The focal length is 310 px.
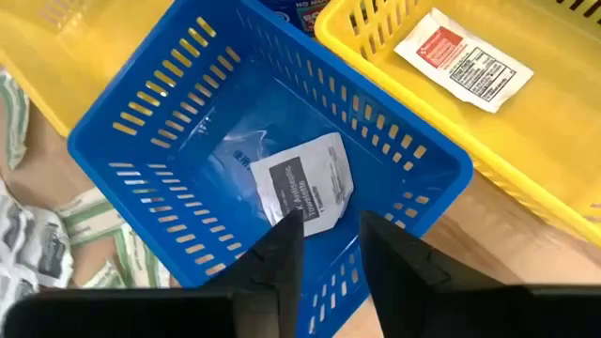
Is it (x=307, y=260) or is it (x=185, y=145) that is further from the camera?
(x=185, y=145)

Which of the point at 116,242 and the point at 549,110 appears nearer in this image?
the point at 549,110

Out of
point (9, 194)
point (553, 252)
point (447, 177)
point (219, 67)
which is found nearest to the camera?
point (447, 177)

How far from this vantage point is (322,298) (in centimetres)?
14.4

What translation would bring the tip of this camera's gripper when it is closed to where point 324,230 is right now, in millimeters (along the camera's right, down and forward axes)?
(-1, 15, 56)

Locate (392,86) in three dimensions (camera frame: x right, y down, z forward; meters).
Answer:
(0.033, -0.032, 0.117)

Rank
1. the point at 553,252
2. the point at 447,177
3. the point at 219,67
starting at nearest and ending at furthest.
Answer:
the point at 447,177, the point at 553,252, the point at 219,67

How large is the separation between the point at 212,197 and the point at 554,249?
18.4 cm

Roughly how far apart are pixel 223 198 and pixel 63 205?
0.425 ft

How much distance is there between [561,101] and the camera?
151 millimetres

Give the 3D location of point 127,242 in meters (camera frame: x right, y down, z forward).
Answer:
(-0.118, 0.049, 0.199)

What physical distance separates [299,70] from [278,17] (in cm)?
3.0

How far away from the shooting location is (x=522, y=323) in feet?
0.120

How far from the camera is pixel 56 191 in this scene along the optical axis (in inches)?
8.69

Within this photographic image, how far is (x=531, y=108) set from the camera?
153 millimetres

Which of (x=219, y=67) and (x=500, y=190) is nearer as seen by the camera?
(x=500, y=190)

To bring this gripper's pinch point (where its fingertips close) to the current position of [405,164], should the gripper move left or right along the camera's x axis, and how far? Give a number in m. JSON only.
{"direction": "right", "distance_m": 0.039}

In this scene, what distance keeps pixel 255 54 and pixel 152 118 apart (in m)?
0.072

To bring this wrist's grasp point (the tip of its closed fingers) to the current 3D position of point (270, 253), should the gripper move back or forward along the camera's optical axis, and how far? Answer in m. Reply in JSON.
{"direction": "back", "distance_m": 0.038}

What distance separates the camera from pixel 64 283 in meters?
0.206

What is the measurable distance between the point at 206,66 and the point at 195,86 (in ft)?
0.046

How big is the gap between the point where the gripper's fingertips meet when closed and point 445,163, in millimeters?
47

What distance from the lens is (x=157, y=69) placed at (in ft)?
0.513

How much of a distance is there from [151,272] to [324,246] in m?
0.114

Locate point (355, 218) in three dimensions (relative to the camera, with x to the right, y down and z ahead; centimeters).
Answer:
(2.7, 2.7, 16.5)

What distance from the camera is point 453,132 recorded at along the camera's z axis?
11.0 cm

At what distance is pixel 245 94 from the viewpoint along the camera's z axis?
191mm
